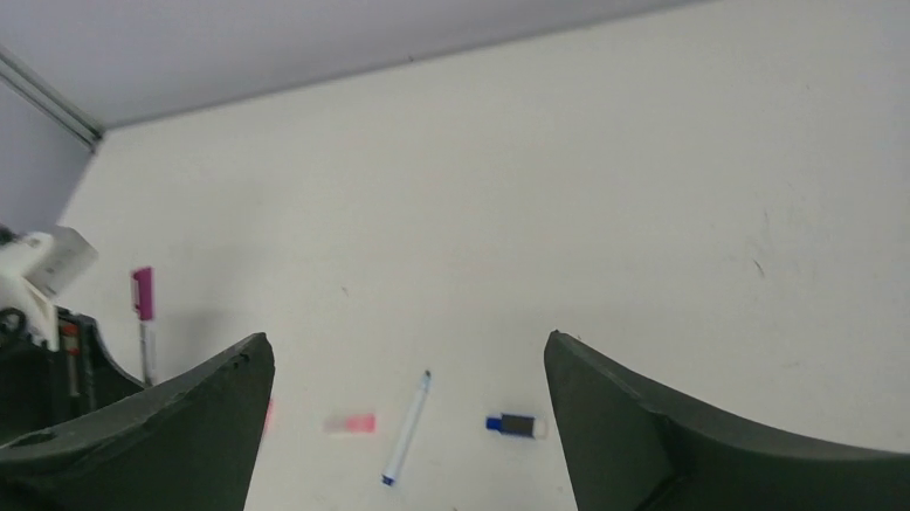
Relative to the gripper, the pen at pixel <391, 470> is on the left.
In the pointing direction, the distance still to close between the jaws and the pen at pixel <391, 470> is 5 cm.
